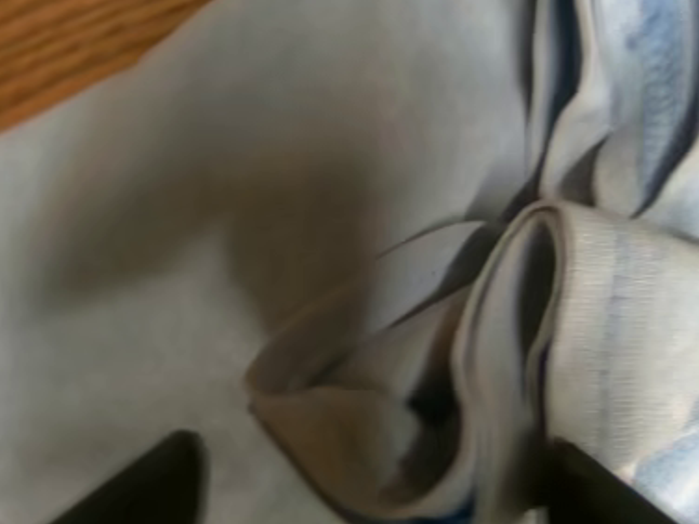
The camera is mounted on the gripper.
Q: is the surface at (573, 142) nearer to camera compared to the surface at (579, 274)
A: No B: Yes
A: A
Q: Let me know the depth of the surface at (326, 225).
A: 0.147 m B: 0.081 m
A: A
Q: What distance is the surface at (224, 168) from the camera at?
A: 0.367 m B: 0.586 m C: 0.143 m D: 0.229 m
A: C
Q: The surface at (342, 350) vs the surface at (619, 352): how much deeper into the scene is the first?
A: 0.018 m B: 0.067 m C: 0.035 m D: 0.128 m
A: C
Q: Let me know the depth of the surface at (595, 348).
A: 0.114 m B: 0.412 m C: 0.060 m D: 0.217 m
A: A
